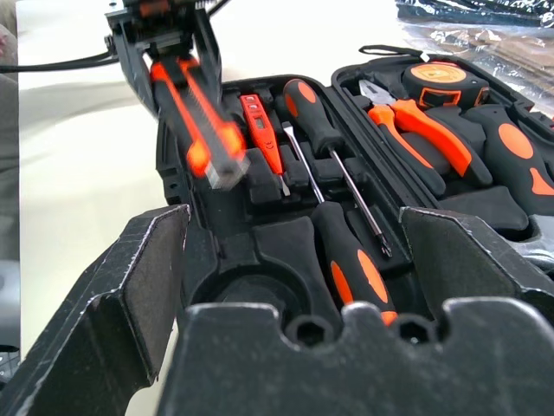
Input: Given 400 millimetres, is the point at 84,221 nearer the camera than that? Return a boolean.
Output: True
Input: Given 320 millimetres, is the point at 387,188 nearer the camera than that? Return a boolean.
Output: True
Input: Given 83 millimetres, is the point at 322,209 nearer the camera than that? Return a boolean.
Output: False
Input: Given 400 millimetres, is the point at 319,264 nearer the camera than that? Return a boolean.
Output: True
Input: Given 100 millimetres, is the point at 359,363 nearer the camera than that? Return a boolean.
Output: True
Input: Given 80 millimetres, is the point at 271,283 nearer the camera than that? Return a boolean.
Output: False
